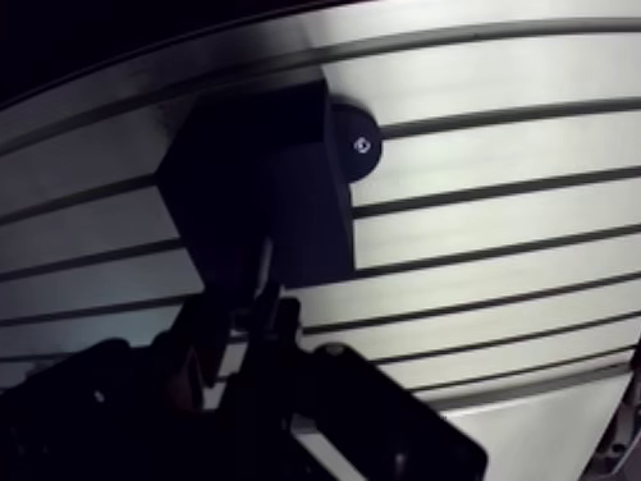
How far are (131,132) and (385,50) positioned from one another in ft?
0.481

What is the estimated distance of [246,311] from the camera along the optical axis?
178 millimetres

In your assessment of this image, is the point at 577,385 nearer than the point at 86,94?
No

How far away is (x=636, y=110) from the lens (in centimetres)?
24.2

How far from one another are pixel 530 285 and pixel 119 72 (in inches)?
11.95

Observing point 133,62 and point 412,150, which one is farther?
point 412,150

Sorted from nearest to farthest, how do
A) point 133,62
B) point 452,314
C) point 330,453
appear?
point 133,62
point 452,314
point 330,453

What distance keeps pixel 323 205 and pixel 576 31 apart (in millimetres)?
166

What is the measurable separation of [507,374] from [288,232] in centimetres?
29.2

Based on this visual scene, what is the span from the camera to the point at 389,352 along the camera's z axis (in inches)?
14.92

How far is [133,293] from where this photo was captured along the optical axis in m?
0.342

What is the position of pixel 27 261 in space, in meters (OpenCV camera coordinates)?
(-0.222, 0.015, 0.323)

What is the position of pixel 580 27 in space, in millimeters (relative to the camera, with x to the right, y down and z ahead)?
(138, -116, 218)

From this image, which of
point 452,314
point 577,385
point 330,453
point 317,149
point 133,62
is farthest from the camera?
point 330,453

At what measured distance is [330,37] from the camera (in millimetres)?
227

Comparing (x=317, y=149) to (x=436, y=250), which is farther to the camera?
(x=436, y=250)

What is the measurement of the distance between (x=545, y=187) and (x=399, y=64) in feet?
0.406

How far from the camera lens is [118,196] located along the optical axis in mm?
288

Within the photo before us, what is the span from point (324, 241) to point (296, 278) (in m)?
0.026

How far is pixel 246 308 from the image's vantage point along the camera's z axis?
178 mm

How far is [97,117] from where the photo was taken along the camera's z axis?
0.257 meters

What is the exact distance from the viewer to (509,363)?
39.3 centimetres

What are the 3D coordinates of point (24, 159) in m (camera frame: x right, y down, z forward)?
(-0.188, -0.053, 0.268)
